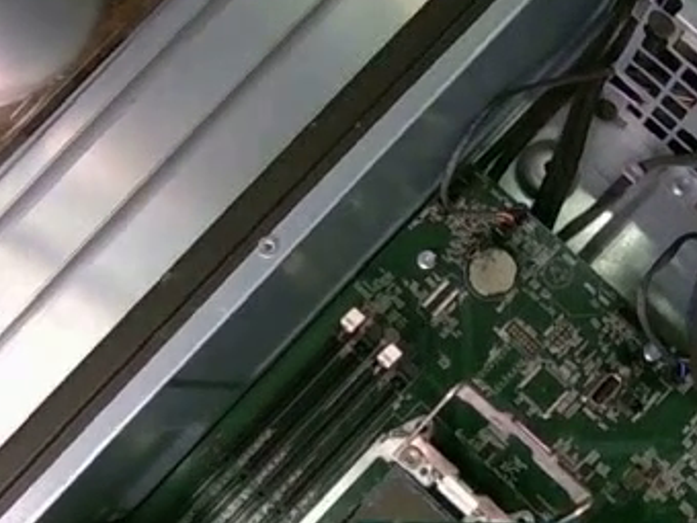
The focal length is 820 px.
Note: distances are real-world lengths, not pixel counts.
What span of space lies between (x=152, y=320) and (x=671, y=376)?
8.58 inches

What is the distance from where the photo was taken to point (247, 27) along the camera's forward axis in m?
0.393

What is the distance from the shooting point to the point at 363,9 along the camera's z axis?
0.389 metres

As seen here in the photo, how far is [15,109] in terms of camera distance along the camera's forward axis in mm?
386

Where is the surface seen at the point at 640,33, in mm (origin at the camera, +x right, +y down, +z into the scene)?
(106, -82, 295)

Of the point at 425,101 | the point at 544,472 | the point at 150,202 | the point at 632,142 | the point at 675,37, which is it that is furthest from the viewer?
the point at 150,202

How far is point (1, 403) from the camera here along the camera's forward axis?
1.236ft

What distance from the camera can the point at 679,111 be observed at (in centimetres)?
31.7

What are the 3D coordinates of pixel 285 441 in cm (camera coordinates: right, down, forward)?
(-2.6, 7.5, 33.4)

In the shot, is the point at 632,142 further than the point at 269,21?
No

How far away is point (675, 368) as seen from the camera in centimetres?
31.2

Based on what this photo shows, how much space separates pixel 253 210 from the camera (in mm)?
198

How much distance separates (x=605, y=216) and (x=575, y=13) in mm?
93

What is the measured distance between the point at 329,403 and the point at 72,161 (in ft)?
0.559

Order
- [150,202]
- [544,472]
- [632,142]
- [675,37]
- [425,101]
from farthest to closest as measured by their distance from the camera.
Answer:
[150,202]
[632,142]
[544,472]
[675,37]
[425,101]

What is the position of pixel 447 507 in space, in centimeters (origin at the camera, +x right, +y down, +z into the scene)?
(4.0, 9.9, 32.0)

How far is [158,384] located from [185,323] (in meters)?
0.016

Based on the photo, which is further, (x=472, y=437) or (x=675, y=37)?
(x=472, y=437)

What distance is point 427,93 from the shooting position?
20.1 cm

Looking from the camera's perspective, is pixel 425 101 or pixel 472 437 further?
pixel 472 437

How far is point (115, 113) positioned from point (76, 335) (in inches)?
4.16

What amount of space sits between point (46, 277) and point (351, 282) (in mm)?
147

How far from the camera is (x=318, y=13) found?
391mm
